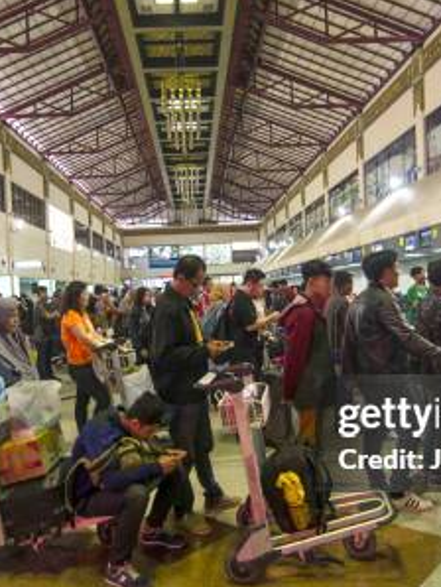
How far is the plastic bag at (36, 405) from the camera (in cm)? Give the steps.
Edge pixels: (5, 403), (61, 403)
Physical size ~ 34.8 cm
Apparent size = 61 - 5 = 56 px
Focal length ~ 550 px
Depth = focal length * physical size / apparent size = 550 * 34.8 / 56 = 341.8 cm
